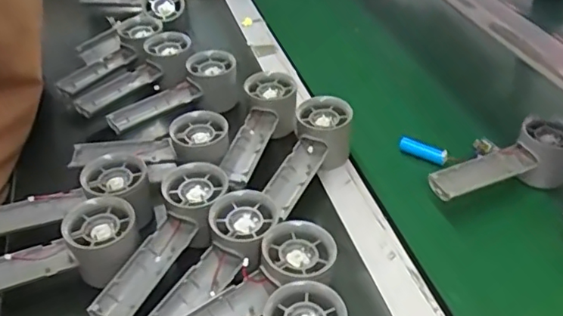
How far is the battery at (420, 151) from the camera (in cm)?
58.5
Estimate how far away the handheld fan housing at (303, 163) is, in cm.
54.9
